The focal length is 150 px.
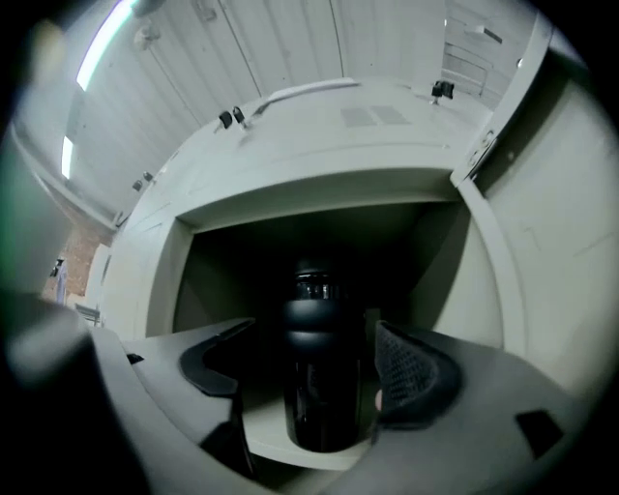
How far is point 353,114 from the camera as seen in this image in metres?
0.126

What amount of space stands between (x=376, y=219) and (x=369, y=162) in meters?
0.100

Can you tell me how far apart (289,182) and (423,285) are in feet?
0.662

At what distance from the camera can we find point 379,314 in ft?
1.249

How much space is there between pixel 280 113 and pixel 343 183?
19.3 cm

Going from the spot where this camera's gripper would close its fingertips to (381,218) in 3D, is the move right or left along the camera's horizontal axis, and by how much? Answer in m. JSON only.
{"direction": "right", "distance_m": 0.094}

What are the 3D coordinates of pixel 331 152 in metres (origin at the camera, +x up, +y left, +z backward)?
(0.073, -0.015, -0.100)

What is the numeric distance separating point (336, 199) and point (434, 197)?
7.9 centimetres

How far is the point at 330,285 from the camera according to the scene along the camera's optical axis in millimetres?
141

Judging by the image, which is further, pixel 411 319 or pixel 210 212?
pixel 411 319

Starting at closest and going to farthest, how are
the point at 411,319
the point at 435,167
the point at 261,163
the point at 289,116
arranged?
the point at 435,167
the point at 261,163
the point at 289,116
the point at 411,319

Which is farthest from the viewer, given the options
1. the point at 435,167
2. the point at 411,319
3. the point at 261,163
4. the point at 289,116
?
the point at 411,319

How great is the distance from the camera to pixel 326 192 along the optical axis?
10.1 centimetres

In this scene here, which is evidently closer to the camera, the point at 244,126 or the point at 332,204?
the point at 332,204

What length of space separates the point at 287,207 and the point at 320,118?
0.122m

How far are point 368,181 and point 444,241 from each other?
10.6 centimetres

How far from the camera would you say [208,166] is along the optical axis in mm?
147

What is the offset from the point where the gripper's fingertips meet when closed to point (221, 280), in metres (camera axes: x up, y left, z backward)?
(0.005, 0.125, -0.083)

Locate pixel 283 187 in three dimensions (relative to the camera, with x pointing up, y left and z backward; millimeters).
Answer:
(44, 20, -99)

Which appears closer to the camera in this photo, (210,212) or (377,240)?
(210,212)

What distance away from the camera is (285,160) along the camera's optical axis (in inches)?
4.21

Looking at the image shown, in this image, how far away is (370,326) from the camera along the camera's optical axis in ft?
1.212

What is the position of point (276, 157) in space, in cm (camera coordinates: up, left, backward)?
(7.9, 3.1, -11.3)

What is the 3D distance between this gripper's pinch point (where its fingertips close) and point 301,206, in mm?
85

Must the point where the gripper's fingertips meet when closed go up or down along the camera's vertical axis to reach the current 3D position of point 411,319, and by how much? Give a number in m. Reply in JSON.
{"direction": "down", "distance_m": 0.061}

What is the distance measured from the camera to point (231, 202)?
0.360ft

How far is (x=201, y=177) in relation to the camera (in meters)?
0.138
